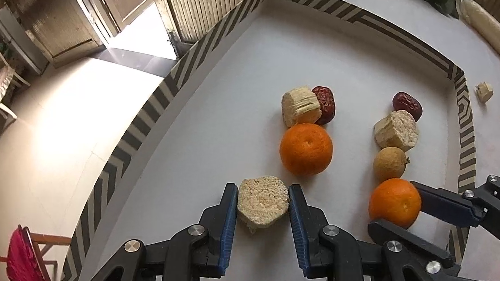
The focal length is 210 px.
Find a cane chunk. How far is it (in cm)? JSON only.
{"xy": [300, 106], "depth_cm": 12.4}
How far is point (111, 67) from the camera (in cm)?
120.4
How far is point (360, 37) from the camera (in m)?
0.177
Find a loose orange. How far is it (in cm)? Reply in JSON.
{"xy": [306, 148], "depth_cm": 11.3}
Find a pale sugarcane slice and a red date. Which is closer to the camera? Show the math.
Pale sugarcane slice: at (263, 203), depth ≈ 10.7 cm
Red date: at (325, 104), depth ≈ 13.5 cm
Depths: 10.7 < 13.5
Closer to the camera: pale sugarcane slice
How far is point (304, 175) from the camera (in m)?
0.120
